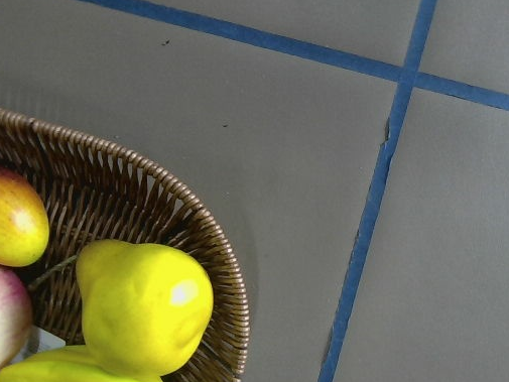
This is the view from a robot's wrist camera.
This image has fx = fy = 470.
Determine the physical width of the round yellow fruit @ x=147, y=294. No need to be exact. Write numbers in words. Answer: seven centimetres
